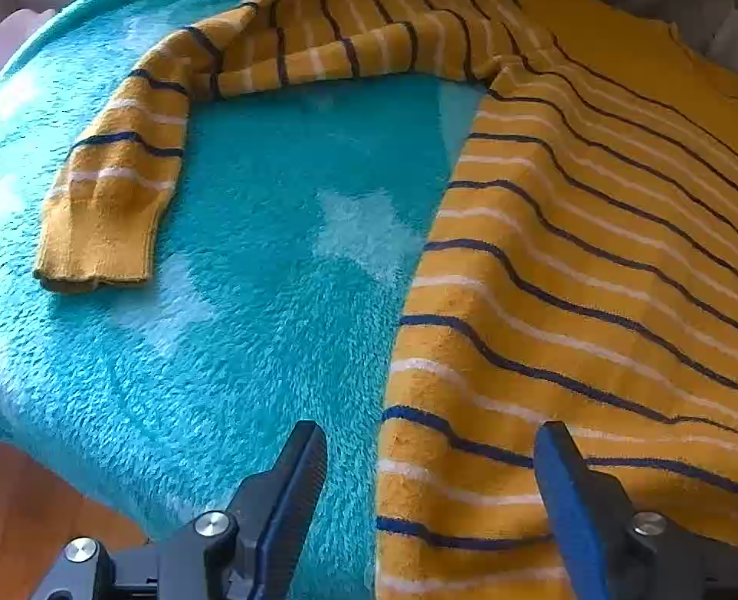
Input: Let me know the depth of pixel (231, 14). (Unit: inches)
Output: 9.8 in
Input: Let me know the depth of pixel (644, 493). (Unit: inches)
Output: 6.5 in
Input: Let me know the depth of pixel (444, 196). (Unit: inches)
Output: 9.7 in
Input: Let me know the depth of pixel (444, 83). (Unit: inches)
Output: 11.5 in
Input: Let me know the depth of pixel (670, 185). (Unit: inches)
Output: 10.4 in
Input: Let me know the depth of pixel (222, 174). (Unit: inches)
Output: 9.8 in
